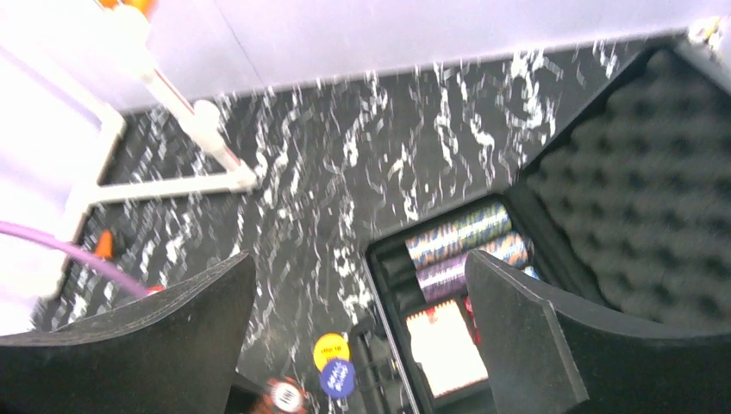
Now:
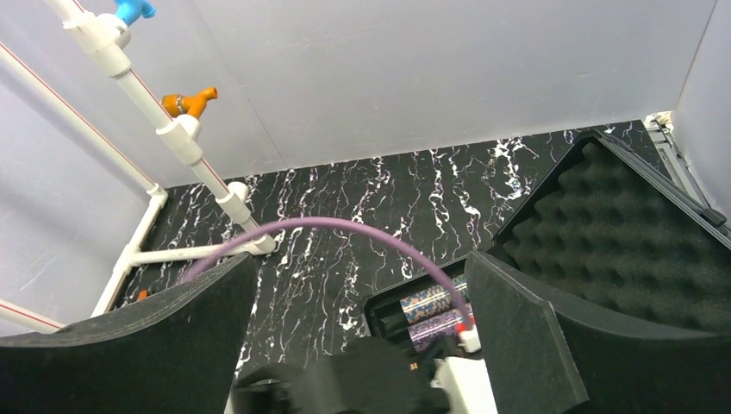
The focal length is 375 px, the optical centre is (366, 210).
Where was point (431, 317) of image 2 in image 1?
[442, 262]
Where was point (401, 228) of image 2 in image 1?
[402, 159]
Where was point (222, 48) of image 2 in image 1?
out of view
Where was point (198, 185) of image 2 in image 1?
[158, 107]
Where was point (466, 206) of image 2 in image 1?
[478, 135]
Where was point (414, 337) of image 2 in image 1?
[423, 284]
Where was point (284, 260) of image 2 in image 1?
[268, 198]
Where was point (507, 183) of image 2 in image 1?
[525, 109]
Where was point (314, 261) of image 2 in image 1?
[303, 199]
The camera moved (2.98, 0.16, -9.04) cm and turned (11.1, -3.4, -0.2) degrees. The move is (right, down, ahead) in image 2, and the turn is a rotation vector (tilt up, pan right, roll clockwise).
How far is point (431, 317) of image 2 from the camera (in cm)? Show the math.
Match in image 1: (442, 262)
Lens distortion: small
Without the rotation = (442, 262) rotated by (-11.1, 3.4, 0.2) degrees = (469, 341)
Disparity in x = 469 - 431 = 38 px
Pixels from centre = 469 - 366 = 103 px
Depth = (focal length * move right - pixels from centre * move ahead) / disparity = (375 * 2.98 - 103 * (-9.04)) / 38 = (1117.5 - (-931.12)) / 38 = 2048.62 / 38 = 53.9 cm
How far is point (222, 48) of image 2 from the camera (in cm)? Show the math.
Match in image 1: out of view, so can't triangulate
Depth ~ 68.3 cm
